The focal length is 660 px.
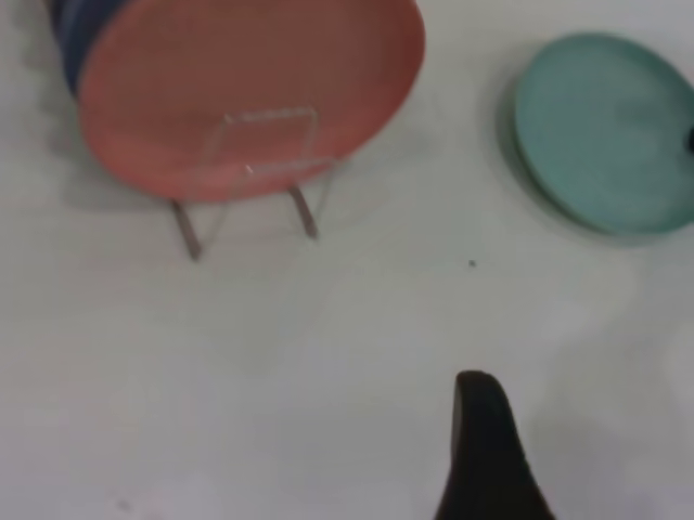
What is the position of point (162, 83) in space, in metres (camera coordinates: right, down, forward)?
(-0.107, -0.102, 0.371)

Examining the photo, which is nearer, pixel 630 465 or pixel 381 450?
pixel 381 450

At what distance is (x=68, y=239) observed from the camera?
41.2 centimetres

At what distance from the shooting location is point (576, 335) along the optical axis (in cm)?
51.0

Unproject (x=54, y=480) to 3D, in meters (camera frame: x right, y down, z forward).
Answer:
(-0.160, 0.114, 0.358)

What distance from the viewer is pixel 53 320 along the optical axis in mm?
390

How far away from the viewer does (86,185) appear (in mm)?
430

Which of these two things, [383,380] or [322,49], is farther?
[383,380]

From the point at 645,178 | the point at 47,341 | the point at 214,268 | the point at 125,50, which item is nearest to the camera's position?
the point at 125,50

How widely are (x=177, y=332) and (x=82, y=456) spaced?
8.7cm

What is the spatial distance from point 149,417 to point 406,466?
0.162 meters

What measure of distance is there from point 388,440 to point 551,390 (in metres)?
0.134

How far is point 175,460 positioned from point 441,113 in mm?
345

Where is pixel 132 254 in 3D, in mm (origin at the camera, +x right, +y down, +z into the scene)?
(-140, -9, 422)

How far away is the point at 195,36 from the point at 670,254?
0.433 m

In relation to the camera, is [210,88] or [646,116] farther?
[646,116]

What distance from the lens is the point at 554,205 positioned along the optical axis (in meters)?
0.558

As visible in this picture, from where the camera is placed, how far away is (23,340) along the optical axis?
38.0cm

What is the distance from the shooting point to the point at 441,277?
1.611 feet

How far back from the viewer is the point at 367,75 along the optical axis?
1.383 ft

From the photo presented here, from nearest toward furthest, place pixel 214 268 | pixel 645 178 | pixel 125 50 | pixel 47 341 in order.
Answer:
pixel 125 50
pixel 47 341
pixel 214 268
pixel 645 178

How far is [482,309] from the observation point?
19.33 inches

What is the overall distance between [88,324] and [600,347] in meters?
0.365
